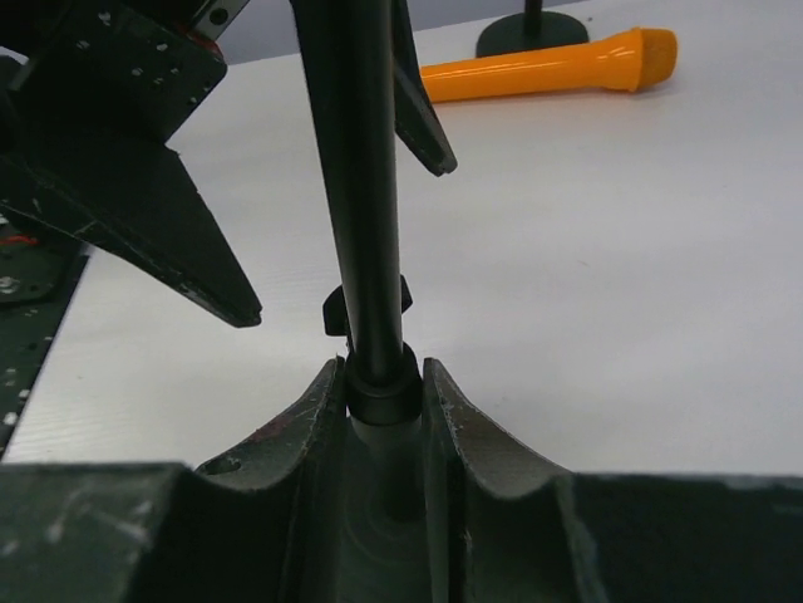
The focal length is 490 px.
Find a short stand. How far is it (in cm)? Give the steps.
Pixel: (531, 30)
Edges: (483, 31), (576, 18)
Span in pixels = √((576 - 483)² + (31 - 18)²) = 94 px
Physical span ≈ 9.2 cm
Distance from the camera = focal length · physical span / span in pixels = 490 · 9.2 / 94 = 48.0 cm
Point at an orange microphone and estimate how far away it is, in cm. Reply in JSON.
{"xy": [631, 62], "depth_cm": 39.5}
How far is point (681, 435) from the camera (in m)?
0.251
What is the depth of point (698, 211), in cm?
33.7
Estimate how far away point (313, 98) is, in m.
0.073
